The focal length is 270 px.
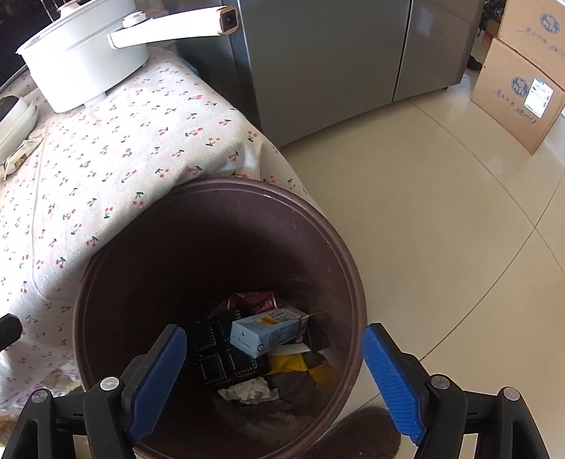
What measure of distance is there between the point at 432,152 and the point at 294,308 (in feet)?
1.80

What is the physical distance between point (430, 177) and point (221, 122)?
53.9 cm

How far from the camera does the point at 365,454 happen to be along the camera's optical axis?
0.29m

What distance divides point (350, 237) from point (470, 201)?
34.4 cm

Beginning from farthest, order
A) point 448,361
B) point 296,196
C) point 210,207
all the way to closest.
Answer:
1. point 448,361
2. point 210,207
3. point 296,196

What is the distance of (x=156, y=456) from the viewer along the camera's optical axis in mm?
133

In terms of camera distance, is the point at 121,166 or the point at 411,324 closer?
the point at 121,166

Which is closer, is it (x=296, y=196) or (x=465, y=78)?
(x=296, y=196)

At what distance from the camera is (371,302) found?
0.47 m

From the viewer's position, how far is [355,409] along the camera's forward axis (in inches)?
14.81

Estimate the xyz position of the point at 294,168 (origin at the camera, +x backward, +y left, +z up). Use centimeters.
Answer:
(-61.3, -2.8, 14.0)

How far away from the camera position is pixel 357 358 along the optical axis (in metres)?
0.17

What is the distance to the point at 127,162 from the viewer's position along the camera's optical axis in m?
0.24

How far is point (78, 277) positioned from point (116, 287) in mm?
46

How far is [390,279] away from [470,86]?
0.97m

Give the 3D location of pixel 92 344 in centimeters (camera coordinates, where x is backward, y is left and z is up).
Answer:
(-19.3, 17.8, -10.3)

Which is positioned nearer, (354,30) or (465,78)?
(354,30)

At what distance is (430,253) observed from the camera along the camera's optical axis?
0.50 meters

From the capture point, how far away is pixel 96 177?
0.24 m

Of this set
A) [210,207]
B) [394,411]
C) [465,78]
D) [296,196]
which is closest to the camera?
[394,411]

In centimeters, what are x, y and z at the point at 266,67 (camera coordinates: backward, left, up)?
(-41.1, 2.5, 28.0)

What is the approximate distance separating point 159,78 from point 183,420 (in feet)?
1.53

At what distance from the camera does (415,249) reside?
508mm
